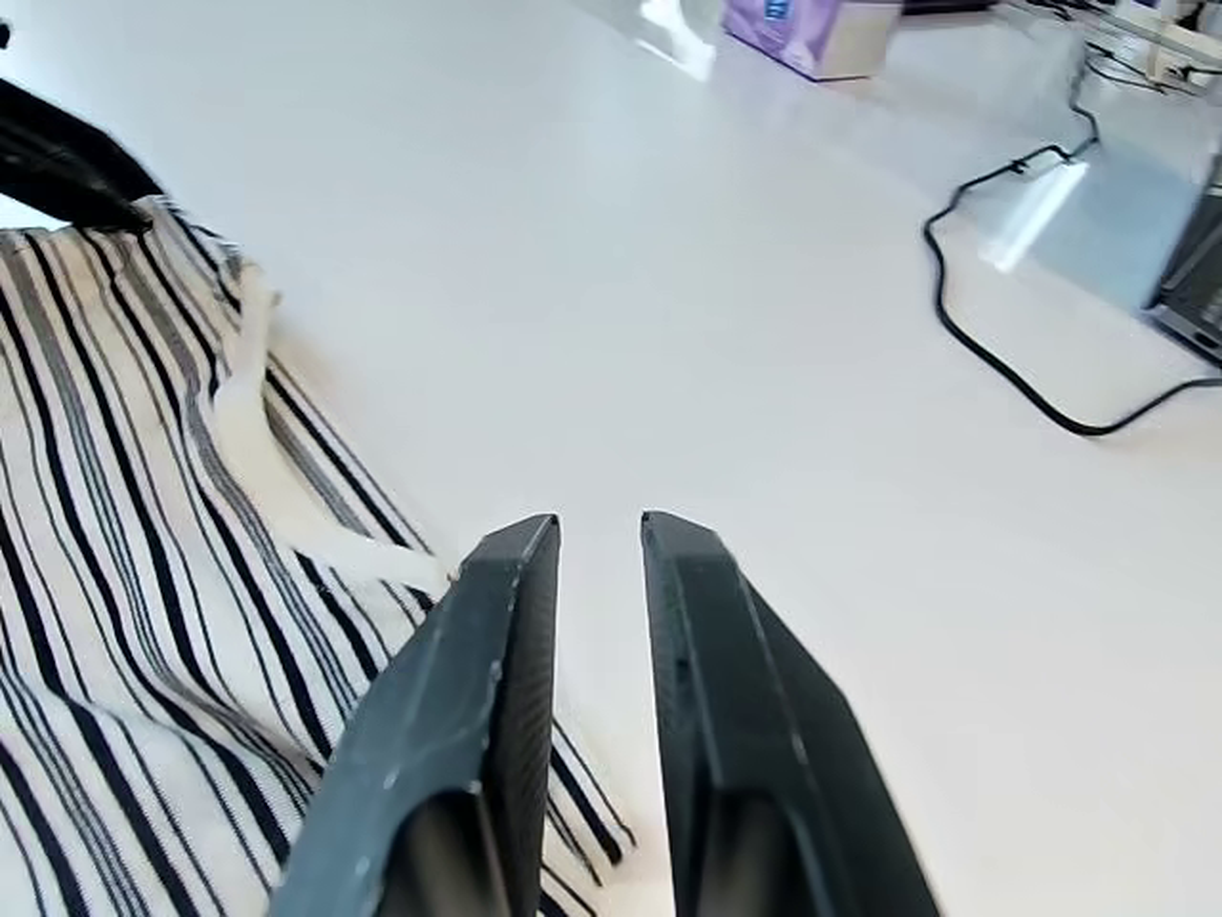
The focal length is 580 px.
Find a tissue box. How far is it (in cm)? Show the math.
Position in the image: (833, 39)
Edges: (739, 40), (888, 40)
Apparent size = 888 - 739 = 149 px
Real size ≈ 13.2 cm
Depth = focal length × real size / apparent size = 580 × 13.2 / 149 = 51.4 cm
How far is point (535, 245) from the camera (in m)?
0.308
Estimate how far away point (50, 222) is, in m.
0.251
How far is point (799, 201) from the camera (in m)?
0.386
